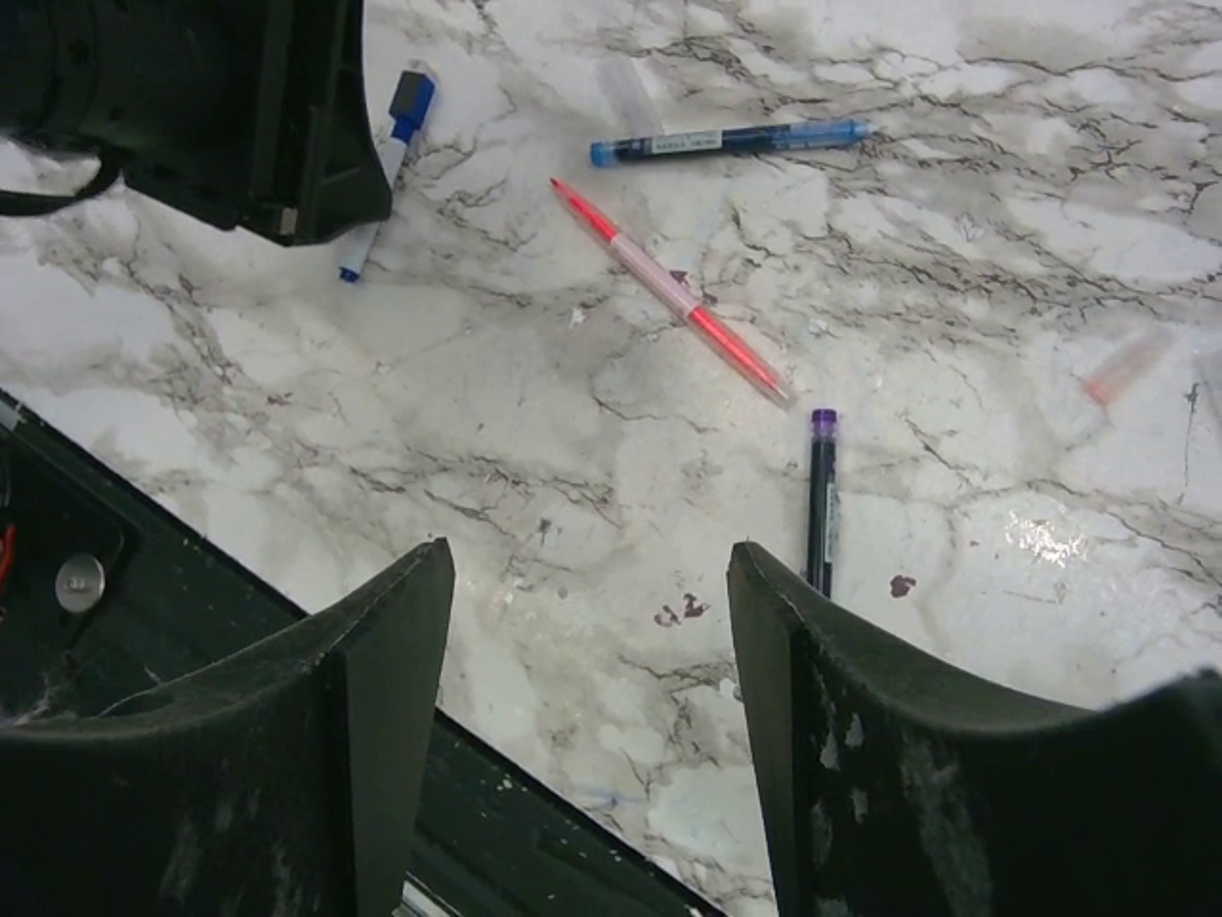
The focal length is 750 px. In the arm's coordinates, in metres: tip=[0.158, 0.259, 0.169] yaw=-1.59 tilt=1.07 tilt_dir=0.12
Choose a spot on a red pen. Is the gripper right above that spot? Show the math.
Red pen: at (669, 285)
Going straight down, the gripper lands at: (708, 582)
Offset right in the image ≈ -0.009 m
Offset up in the image ≈ 0.120 m
Image right, in the arm's axes = (cos(yaw), sin(yaw)) = (cos(-1.59), sin(-1.59)) = (-0.019, -1.000)
Image up, in the arm's axes = (-sin(yaw), cos(yaw)) = (1.000, -0.019)
Move = offset right × image right + offset up × image up = -0.009 × (-0.019, -1.000) + 0.120 × (1.000, -0.019) = (0.120, 0.007) m
Goal = tip + move = (0.158, 0.259) + (0.120, 0.007) = (0.278, 0.266) m
Distance to move = √(0.120² + 0.007²) = 0.120 m
Lined up (within 0.02 m)? 0.120 ≥ 0.02, so no
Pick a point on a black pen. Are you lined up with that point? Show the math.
Black pen: at (823, 499)
Going straight down, the gripper lands at: (708, 582)
Offset right in the image ≈ 0.046 m
Offset up in the image ≈ 0.030 m
Image right, in the arm's axes = (cos(yaw), sin(yaw)) = (cos(-1.59), sin(-1.59)) = (-0.019, -1.000)
Image up, in the arm's axes = (-sin(yaw), cos(yaw)) = (1.000, -0.019)
Move = offset right × image right + offset up × image up = 0.046 × (-0.019, -1.000) + 0.030 × (1.000, -0.019) = (0.029, -0.047) m
Goal = tip + move = (0.158, 0.259) + (0.029, -0.047) = (0.187, 0.212) m
Distance to move = √(0.029² + (-0.047)²) = 0.055 m
Lined up (within 0.02 m)? 0.055 ≥ 0.02, so no
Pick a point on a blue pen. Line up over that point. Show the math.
Blue pen: at (724, 142)
Going straight down, the gripper lands at: (708, 582)
Offset right in the image ≈ 0.017 m
Offset up in the image ≈ 0.180 m
Image right, in the arm's axes = (cos(yaw), sin(yaw)) = (cos(-1.59), sin(-1.59)) = (-0.019, -1.000)
Image up, in the arm's axes = (-sin(yaw), cos(yaw)) = (1.000, -0.019)
Move = offset right × image right + offset up × image up = 0.017 × (-0.019, -1.000) + 0.180 × (1.000, -0.019) = (0.180, -0.020) m
Goal = tip + move = (0.158, 0.259) + (0.180, -0.020) = (0.338, 0.239) m
Distance to move = √(0.180² + (-0.020)²) = 0.181 m
Lined up to begin with (within 0.02 m)? 0.181 ≥ 0.02, so no
